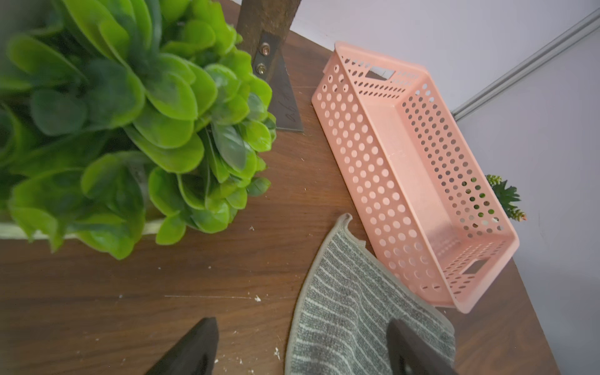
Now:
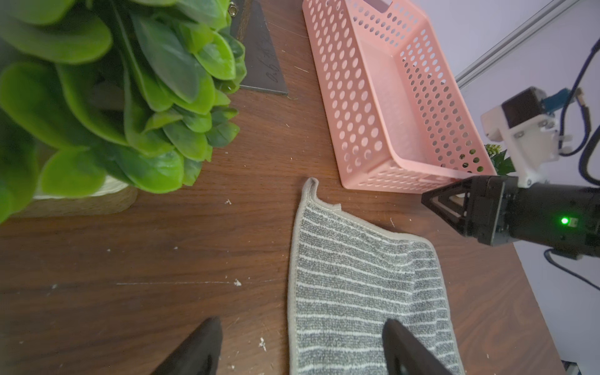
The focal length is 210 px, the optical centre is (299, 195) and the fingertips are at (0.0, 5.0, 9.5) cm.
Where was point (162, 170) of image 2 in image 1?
[215, 215]
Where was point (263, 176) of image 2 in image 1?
[281, 205]
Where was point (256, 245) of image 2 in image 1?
[274, 266]
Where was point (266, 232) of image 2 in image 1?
[282, 255]
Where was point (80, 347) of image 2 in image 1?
[137, 346]
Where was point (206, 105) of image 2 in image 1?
[250, 171]
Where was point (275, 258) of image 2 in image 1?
[289, 278]
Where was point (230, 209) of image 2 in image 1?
[253, 235]
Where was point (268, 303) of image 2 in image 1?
[283, 317]
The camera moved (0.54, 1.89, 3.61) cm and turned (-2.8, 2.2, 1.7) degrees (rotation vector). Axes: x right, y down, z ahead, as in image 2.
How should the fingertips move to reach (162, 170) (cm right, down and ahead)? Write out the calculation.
Match in image 1: (215, 215)
Lens distortion: small
With the camera's turn undone = (215, 215) rotated by (2.8, -2.2, -1.7) degrees = (206, 208)
Shift in x = 206 - 162 = 44 px
Pixels from centre = 206 - 299 = -93 px
Depth = (focal length * move right - pixels from centre * move ahead) / shift = (210 * 0.54 - (-93) * 3.61) / 44 = (113.4 - (-335.73)) / 44 = 449.13 / 44 = 10.2 cm
Right of the camera = (x - centre x) * depth / focal length = (162 - 299) * 10.2 / 210 = -6.7 cm
Down from the camera = (y - centre y) * depth / focal length = (170 - 195) * 10.2 / 210 = -1.2 cm
From the fingertips = (right, down, depth) - fingertips = (-6.7, -1.2, 10.2) - (0.0, 5.0, 9.5) = (-6.7, -6.2, 0.7) cm
If I closed now, would that point be between the fingertips? no
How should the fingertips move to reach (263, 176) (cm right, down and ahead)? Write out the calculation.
Match in image 1: (281, 205)
Lens distortion: small, but non-square pixels can throw off triangulation
Estimated depth ~ 22.9 cm
Right of the camera = (x - centre x) * depth / focal length = (263 - 299) * 22.9 / 210 = -3.9 cm
Down from the camera = (y - centre y) * depth / focal length = (176 - 195) * 22.9 / 210 = -2.1 cm
From the fingertips = (right, down, depth) - fingertips = (-3.9, -2.1, 22.9) - (0.0, 5.0, 9.5) = (-3.9, -7.1, 13.4) cm
If I closed now, would that point be between the fingertips? no
